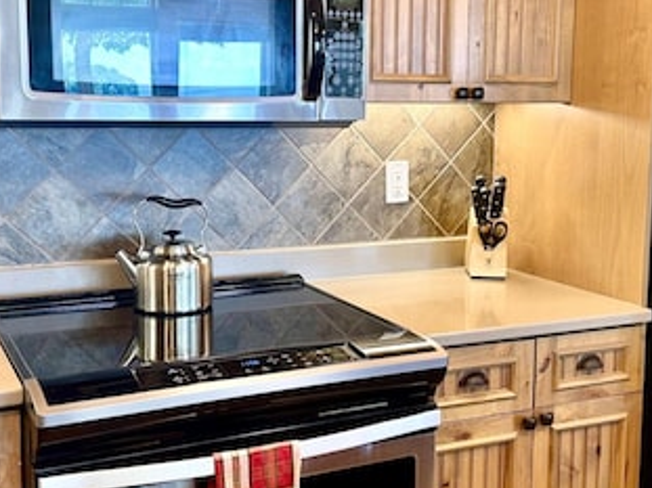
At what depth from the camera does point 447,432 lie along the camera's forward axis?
2.10m

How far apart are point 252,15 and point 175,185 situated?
544 mm

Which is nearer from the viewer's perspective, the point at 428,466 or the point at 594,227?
the point at 428,466

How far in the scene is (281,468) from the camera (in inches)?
68.8

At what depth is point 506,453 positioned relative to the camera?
218 centimetres

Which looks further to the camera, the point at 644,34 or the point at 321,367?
the point at 644,34

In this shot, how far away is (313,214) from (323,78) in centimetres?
54

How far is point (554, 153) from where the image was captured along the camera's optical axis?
2.58m

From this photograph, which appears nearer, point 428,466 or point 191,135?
point 428,466

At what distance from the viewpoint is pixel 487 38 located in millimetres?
2396

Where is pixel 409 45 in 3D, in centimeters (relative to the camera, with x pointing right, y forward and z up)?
(21, 231, 49)

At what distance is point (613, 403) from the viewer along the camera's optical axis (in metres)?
2.31

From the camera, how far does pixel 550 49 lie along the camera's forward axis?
2475mm

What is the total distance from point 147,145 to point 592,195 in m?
1.16

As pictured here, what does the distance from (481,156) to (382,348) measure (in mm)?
1082

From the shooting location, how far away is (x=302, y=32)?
2.09 m

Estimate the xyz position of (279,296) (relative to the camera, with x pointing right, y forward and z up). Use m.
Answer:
(-0.12, 2.39, -0.13)

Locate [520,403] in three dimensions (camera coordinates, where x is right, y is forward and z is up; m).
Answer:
(0.45, 2.17, -0.37)

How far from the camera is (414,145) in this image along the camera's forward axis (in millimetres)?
2697

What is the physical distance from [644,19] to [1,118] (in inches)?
58.9

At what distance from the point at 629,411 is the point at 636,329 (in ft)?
0.68
